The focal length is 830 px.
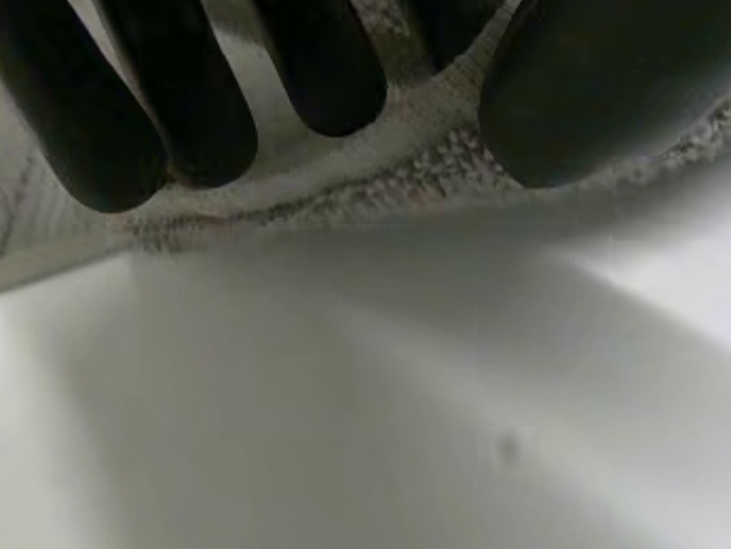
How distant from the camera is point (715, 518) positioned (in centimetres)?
11.7

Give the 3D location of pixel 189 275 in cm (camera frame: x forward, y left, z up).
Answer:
(17.3, 3.7, 0.0)

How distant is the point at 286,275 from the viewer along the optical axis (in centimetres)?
16.6

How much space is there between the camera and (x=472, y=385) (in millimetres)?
139

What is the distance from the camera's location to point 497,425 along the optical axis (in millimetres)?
134

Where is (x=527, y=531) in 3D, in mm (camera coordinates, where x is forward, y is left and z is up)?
(123, -23, -36)

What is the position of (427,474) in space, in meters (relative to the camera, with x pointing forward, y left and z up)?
(0.132, -0.010, -0.031)

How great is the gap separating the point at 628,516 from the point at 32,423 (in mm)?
107

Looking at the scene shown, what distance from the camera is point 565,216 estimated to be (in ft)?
0.515

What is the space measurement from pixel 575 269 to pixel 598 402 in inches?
1.05

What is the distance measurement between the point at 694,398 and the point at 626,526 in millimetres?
23

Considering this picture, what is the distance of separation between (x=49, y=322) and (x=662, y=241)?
124 mm

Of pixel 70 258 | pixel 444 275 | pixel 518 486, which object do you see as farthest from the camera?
pixel 70 258

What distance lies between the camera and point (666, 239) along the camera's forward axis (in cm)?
14.7

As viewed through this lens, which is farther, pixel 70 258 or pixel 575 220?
pixel 70 258

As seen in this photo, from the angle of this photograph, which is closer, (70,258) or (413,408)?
(413,408)

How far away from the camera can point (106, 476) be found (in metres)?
0.147

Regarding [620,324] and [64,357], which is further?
[64,357]

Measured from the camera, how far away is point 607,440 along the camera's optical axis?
12.8cm

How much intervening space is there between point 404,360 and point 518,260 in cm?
2.8

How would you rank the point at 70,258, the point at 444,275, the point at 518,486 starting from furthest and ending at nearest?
1. the point at 70,258
2. the point at 444,275
3. the point at 518,486

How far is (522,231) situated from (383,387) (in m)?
0.041

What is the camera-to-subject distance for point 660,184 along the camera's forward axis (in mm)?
156
